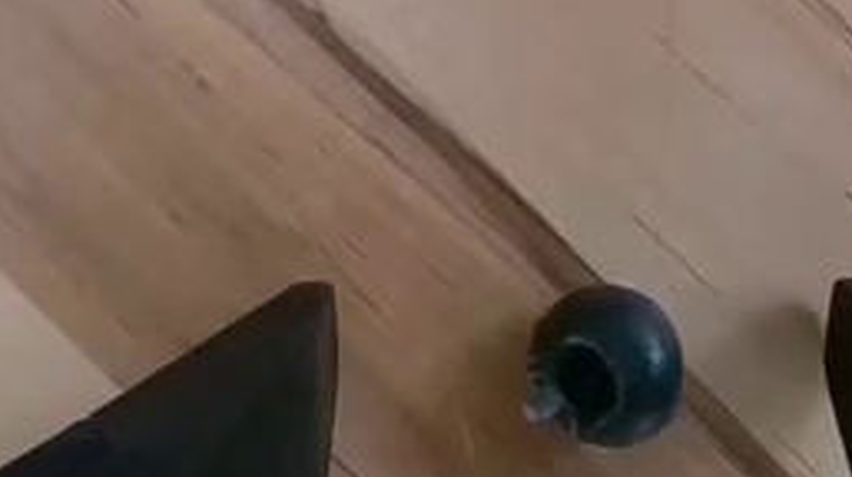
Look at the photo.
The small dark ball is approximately 1.5 centimeters in width.
